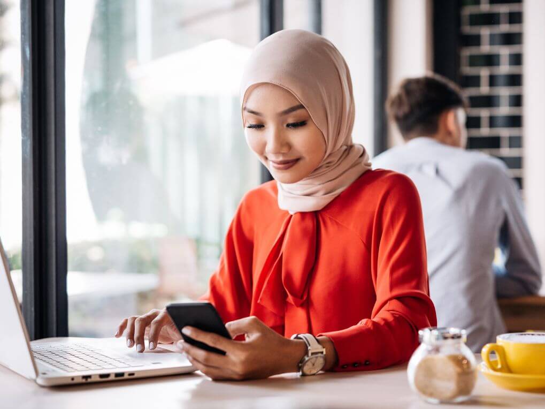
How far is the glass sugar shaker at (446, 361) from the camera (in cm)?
90.8
